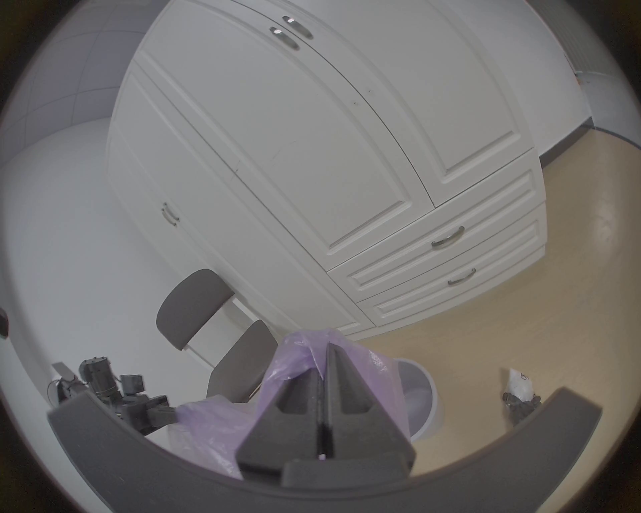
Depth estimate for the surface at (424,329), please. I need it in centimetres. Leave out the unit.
62.7
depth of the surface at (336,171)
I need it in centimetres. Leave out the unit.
42.0
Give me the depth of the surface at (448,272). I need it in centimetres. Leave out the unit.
50.5
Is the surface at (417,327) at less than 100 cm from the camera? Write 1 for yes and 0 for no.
1
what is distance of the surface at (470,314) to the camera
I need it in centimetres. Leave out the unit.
51.9
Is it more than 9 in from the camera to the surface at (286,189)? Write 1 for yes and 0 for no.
1
